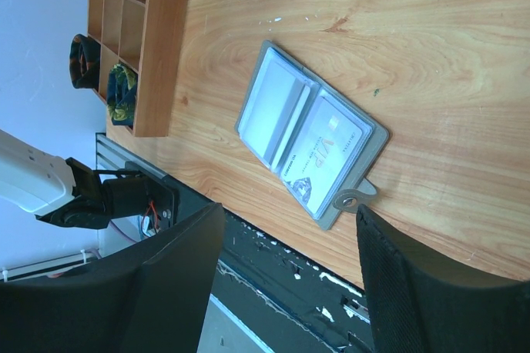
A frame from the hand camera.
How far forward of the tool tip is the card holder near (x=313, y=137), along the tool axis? 11.8 cm
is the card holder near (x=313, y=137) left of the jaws no
